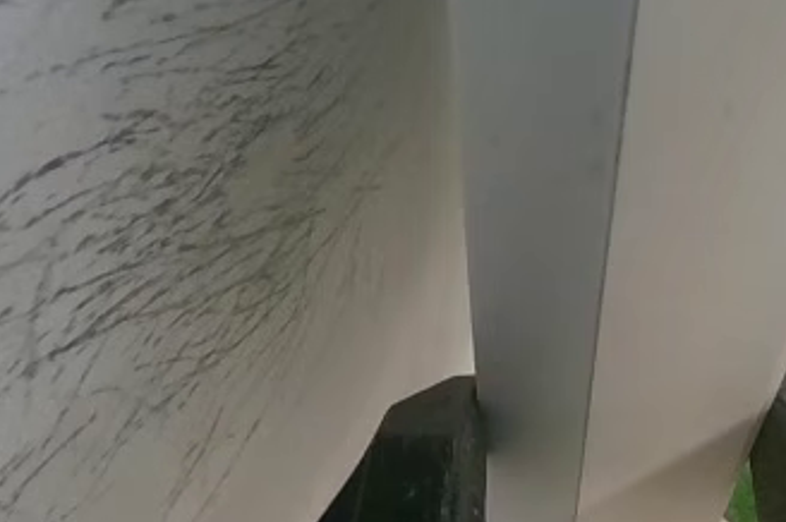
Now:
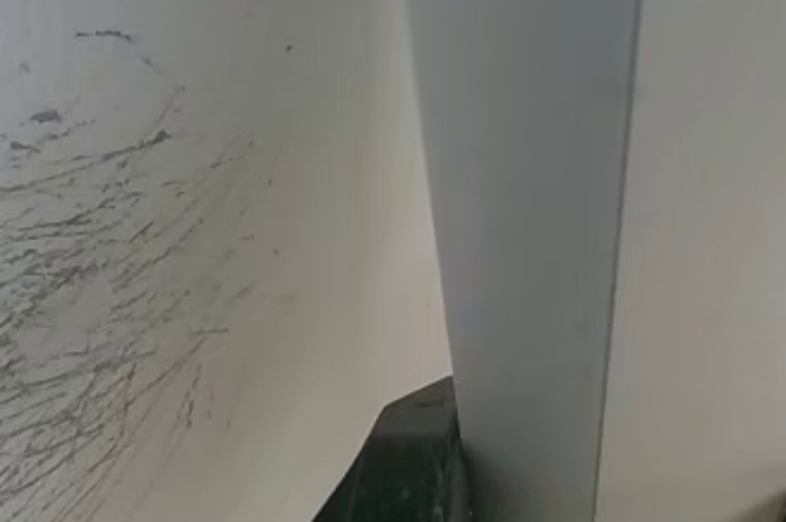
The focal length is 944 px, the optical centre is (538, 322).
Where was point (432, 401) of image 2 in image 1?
on the gripper
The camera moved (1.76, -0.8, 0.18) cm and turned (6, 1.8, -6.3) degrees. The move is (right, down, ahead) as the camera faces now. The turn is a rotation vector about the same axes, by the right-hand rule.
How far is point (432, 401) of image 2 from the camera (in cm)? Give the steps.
Same point in image 1: it moves with the camera, so can't triangulate
Depth by eye ≈ 8.4 cm
